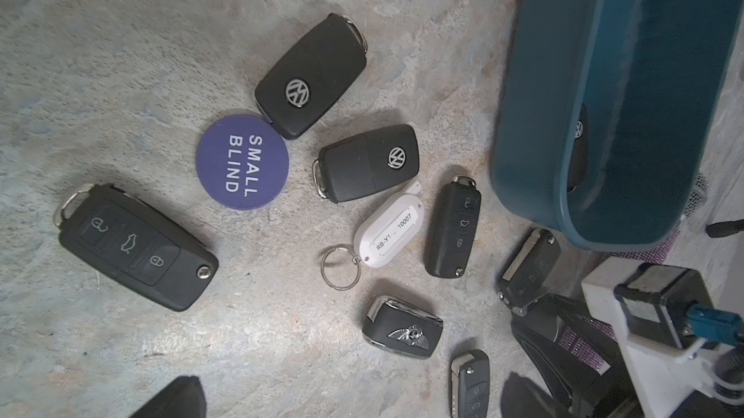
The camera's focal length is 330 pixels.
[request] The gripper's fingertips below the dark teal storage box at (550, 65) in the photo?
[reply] yes
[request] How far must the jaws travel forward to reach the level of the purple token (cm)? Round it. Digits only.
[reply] 10
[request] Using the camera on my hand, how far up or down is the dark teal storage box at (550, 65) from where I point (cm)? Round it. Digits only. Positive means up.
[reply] 7
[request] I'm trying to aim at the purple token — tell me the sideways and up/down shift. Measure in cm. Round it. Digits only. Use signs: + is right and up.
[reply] -6, 3
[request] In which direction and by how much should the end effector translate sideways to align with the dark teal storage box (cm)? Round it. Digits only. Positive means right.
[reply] 12
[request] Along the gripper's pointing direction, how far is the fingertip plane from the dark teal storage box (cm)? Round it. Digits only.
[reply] 15
